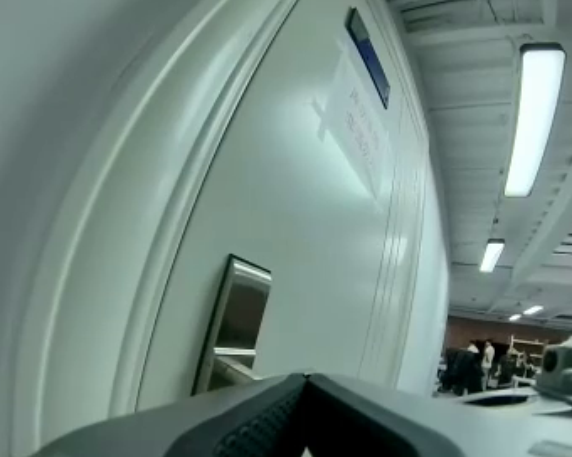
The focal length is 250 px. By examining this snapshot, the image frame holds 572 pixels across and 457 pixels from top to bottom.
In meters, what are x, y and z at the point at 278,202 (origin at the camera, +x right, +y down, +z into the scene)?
(-0.010, -0.036, 0.347)

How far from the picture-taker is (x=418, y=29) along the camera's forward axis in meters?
1.007

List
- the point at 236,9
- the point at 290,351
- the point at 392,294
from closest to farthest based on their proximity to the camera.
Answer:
the point at 236,9
the point at 290,351
the point at 392,294

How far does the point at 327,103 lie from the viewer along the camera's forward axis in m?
0.447

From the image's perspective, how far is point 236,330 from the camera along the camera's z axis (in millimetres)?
270

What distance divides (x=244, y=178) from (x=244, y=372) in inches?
8.74

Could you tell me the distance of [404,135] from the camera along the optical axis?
878mm

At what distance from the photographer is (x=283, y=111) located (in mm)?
351

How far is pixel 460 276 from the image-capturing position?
382.8cm

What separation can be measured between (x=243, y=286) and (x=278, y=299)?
86mm

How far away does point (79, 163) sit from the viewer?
0.142 m

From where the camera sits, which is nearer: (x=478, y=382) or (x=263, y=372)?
(x=263, y=372)

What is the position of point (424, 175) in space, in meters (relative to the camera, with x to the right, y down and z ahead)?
(0.699, -0.275, 1.178)

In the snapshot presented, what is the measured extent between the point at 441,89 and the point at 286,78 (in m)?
1.507

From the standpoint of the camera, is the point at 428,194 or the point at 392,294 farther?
the point at 428,194

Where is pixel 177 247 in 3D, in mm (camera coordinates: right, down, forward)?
(-102, 18, 227)

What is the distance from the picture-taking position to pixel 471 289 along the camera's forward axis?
4102 millimetres

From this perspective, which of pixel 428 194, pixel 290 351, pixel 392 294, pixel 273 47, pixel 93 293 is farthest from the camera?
pixel 428 194

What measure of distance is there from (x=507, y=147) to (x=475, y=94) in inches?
21.35

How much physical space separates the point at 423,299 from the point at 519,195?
106.7cm

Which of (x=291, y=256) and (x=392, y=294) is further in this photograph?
(x=392, y=294)

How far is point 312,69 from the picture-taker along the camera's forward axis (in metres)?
0.408

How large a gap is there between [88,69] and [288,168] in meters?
0.267
